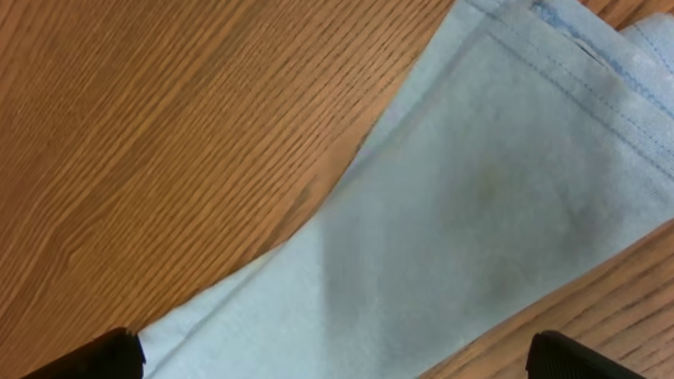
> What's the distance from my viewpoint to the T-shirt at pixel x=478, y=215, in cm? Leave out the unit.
19.8
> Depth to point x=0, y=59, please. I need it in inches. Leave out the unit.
10.5
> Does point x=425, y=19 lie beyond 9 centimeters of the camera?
yes
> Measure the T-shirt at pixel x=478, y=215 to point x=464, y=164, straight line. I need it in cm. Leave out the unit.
2.5
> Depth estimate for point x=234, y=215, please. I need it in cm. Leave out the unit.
23.3
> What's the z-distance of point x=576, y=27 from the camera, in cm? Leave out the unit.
17.8
